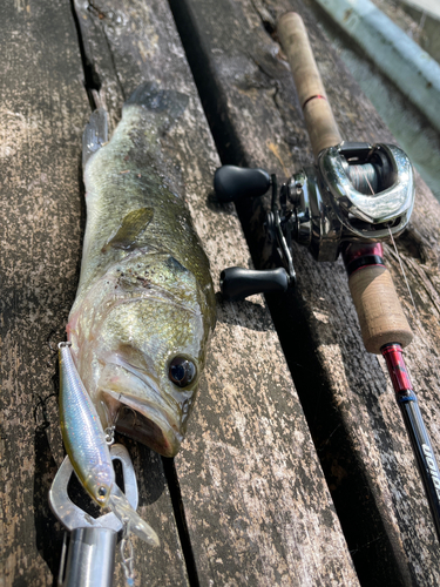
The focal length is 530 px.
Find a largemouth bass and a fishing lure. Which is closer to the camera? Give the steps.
Largemouth bass: at (141, 277), depth: about 25.6 cm
Fishing lure: at (92, 449), depth: about 20.3 cm
Compare the depths: 20.3 < 25.6
Answer: fishing lure
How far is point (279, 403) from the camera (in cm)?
27.4
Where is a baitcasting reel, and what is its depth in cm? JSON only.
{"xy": [322, 208], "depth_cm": 29.3}
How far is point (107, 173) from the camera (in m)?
0.307
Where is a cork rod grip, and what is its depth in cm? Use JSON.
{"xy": [308, 83], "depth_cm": 39.7}
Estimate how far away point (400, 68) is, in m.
0.540
